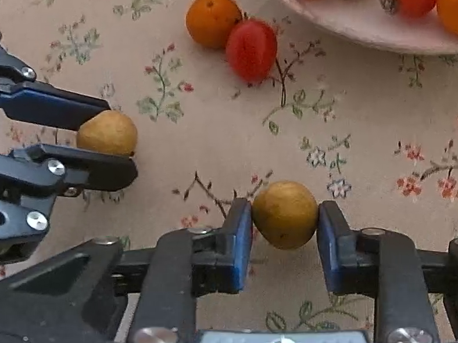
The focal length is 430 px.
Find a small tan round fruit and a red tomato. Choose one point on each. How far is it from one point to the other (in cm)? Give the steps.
Small tan round fruit: pixel (285, 213), depth ≈ 13.4 cm
Red tomato: pixel (253, 43), depth ≈ 21.1 cm
Gap in the image plane ≈ 6.7 cm
Depth gap = 21.1 - 13.4 = 7.7 cm
Straight-line distance = √(gap in the image plane² + depth gap²) = √(6.7² + 7.7²) = 10.2 cm
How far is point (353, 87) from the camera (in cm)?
21.6
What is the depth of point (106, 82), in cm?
23.4
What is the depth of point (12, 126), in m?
0.221
